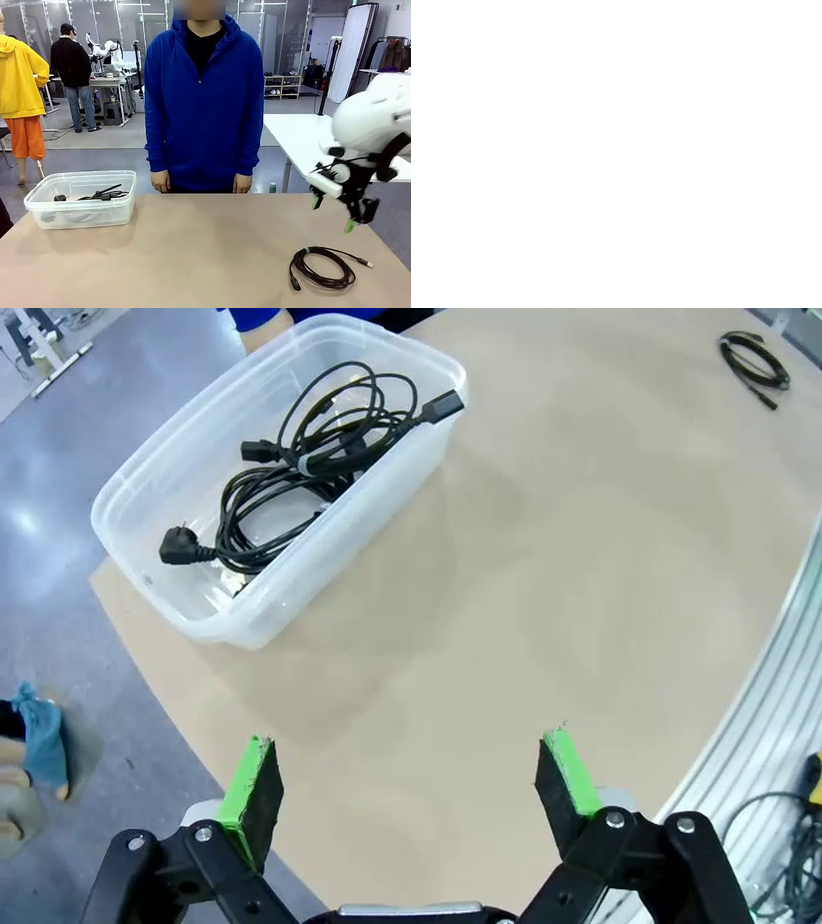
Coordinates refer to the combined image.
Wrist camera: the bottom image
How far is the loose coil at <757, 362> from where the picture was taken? 21.5 inches.
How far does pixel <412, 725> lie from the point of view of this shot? 15.3 inches.
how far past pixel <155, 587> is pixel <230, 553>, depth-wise 2.5 inches.
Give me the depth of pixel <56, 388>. 76.1 inches.
